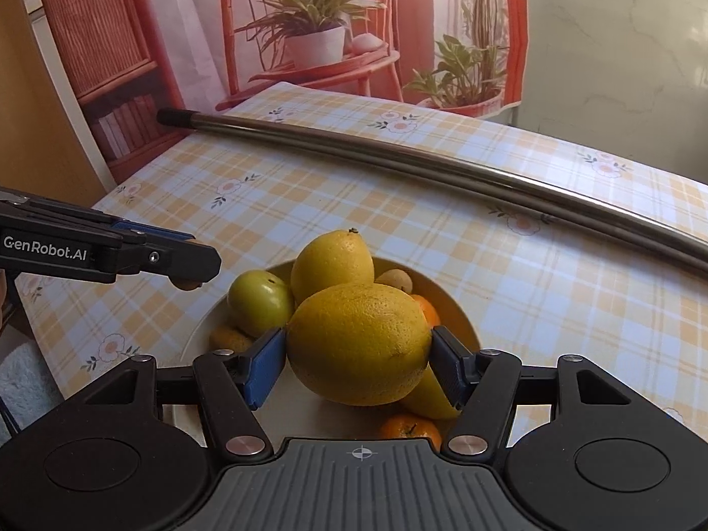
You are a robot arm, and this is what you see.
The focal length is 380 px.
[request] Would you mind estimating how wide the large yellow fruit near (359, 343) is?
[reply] 2.0 inches
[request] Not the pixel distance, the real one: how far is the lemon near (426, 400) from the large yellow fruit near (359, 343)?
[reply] 3.6 inches
